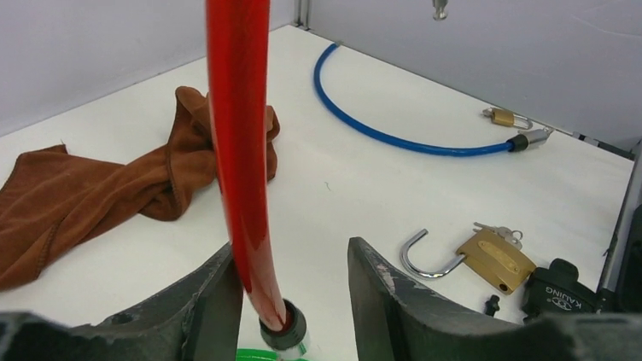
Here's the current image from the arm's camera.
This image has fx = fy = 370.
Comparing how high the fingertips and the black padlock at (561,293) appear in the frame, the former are higher.
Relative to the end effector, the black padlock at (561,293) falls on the right.
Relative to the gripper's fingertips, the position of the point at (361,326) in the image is lower.
